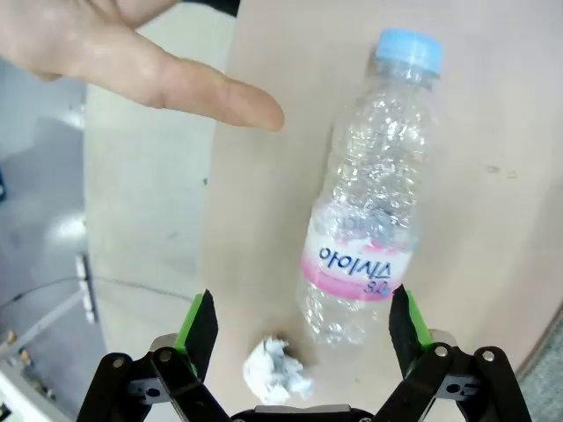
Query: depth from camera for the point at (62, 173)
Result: 53.8 inches
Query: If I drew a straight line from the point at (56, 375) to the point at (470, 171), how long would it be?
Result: 145.9 inches
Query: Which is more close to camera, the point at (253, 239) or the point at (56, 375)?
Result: The point at (253, 239)
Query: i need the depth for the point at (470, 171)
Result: 6.4 inches
